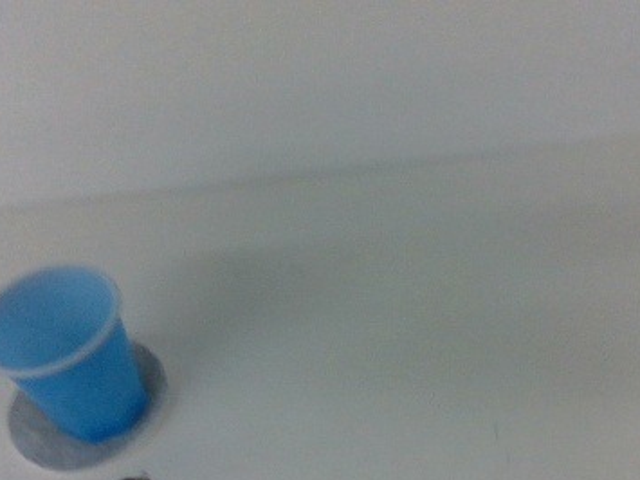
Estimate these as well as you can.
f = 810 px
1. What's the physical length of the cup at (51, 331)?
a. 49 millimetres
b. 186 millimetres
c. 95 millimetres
c. 95 millimetres
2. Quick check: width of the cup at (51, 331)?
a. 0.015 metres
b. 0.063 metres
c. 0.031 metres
b. 0.063 metres
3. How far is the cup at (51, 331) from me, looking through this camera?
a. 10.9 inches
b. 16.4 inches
b. 16.4 inches
